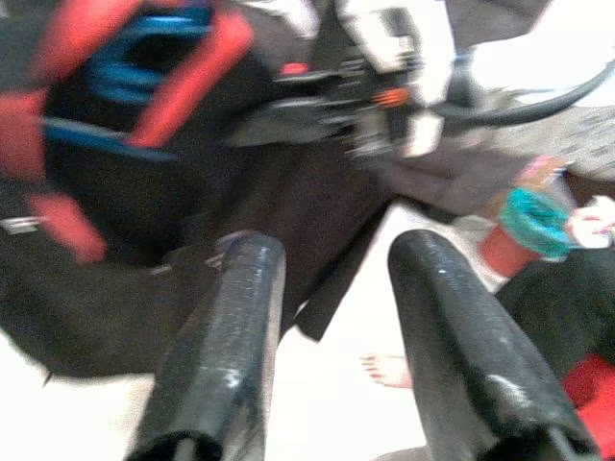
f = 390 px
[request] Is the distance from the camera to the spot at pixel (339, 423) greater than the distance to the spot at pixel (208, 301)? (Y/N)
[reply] Y
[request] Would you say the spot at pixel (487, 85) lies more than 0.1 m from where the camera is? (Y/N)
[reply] Y
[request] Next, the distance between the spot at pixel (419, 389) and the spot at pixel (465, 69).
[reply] about 0.202 m
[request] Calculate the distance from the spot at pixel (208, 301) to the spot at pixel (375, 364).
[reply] about 0.961 m
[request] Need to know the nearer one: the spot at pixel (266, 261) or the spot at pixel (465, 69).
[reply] the spot at pixel (266, 261)
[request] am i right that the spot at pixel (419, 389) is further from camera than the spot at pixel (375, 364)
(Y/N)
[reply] N
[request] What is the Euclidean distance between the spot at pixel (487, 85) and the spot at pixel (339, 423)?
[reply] about 0.803 m
